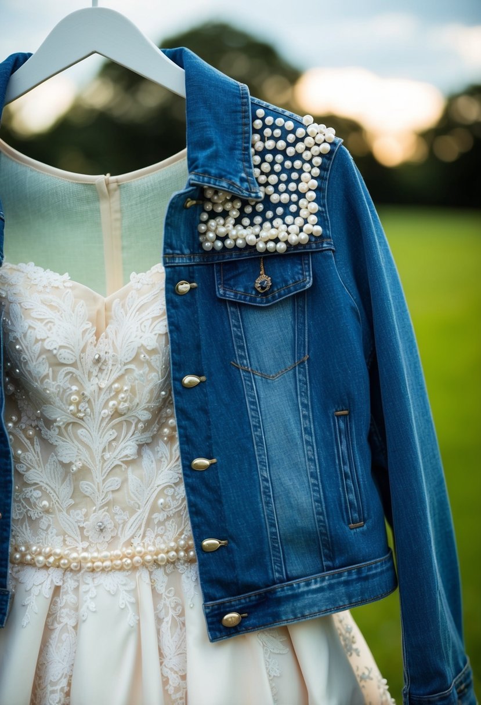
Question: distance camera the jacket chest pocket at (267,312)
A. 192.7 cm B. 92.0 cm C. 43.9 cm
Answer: B

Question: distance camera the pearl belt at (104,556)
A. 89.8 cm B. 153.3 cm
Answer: A

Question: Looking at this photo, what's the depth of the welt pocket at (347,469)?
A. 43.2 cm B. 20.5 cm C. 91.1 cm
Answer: C

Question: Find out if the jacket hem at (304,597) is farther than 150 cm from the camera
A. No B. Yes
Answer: A

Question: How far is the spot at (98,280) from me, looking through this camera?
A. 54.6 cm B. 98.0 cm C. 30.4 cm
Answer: B

